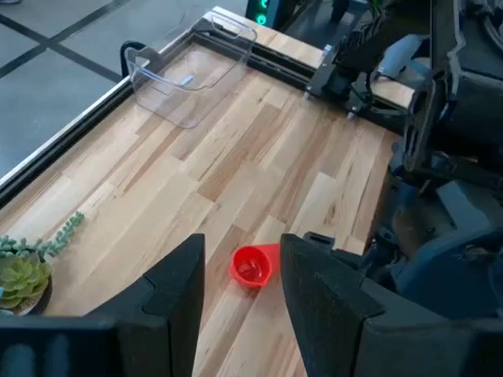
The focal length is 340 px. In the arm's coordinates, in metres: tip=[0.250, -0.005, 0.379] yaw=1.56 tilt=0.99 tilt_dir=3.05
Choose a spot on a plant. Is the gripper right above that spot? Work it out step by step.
Plant: at (23, 275)
Spot straight below the gripper: below the picture
Error right in the picture ≈ -0.202 m
Error up in the picture ≈ 0.108 m
Picture right, in the arm's axes = (cos(yaw), sin(yaw)) = (cos(1.56), sin(1.56)) = (0.011, 1.000)
Picture up, in the arm's axes = (-sin(yaw), cos(yaw)) = (-1.000, 0.011)
Move = error right * picture right + error up * picture up = -0.202 * (0.011, 1.000) + 0.108 * (-1.000, 0.011) = (-0.110, -0.201) m
Goal = tip + move = (0.250, -0.005) + (-0.110, -0.201) = (0.140, -0.206) m
Length of the move = sqrt((-0.110)^2 + (-0.201)^2) = 0.229 m
Lined up (within 0.02 m)? 0.229 >= 0.02, so no
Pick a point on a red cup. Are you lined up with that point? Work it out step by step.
Red cup: at (254, 265)
Spot straight below the gripper: below the picture
Error right in the picture ≈ 0.094 m
Error up in the picture ≈ 0.168 m
Picture right, in the arm's axes = (cos(yaw), sin(yaw)) = (cos(1.56), sin(1.56)) = (0.011, 1.000)
Picture up, in the arm's axes = (-sin(yaw), cos(yaw)) = (-1.000, 0.011)
Move = error right * picture right + error up * picture up = 0.094 * (0.011, 1.000) + 0.168 * (-1.000, 0.011) = (-0.167, 0.096) m
Goal = tip + move = (0.250, -0.005) + (-0.167, 0.096) = (0.083, 0.091) m
Length of the move = sqrt((-0.167)^2 + 0.096^2) = 0.193 m
Lined up (within 0.02 m)? 0.193 >= 0.02, so no
